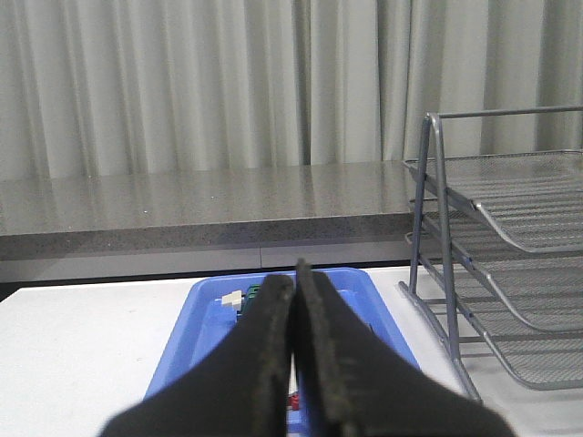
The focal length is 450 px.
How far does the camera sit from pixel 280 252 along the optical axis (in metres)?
0.746

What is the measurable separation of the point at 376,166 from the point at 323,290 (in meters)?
1.078

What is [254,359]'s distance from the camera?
0.072 meters

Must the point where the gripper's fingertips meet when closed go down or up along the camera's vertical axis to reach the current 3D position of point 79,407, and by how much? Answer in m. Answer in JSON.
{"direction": "down", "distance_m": 0.173}

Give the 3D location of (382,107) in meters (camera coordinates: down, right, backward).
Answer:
(-0.249, 0.241, -1.213)

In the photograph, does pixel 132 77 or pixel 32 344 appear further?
pixel 132 77

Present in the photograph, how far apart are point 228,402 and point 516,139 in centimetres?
138.3

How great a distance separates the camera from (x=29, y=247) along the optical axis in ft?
2.413

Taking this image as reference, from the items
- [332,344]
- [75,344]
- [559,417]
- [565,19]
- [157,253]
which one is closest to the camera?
[332,344]

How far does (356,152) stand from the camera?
1.222 meters

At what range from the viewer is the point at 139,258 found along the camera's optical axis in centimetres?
74.4

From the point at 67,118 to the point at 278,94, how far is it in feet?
1.923

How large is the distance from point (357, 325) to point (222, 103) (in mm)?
1168

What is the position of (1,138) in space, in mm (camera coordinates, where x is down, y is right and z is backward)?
(-164, -781, -1217)

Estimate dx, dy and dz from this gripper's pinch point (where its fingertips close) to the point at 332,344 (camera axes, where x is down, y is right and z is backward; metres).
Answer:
(-0.008, 0.007, 0.040)

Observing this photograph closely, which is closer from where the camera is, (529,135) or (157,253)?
(157,253)

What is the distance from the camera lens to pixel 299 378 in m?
0.108

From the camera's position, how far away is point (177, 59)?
1167 mm

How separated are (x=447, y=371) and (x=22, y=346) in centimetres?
51.1

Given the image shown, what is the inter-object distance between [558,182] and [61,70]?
3.917 ft

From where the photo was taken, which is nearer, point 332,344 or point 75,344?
point 332,344

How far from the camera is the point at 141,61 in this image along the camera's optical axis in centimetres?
114.9

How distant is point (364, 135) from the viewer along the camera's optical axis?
1.211 metres

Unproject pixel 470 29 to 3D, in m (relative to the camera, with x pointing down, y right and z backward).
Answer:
(-0.428, 0.446, -1.137)

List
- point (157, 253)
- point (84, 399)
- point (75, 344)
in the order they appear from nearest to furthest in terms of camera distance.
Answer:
1. point (84, 399)
2. point (75, 344)
3. point (157, 253)

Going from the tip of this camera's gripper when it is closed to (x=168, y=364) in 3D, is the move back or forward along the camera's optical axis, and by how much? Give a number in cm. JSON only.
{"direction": "forward", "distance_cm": 35.1}

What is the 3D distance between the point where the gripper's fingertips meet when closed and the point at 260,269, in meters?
0.647
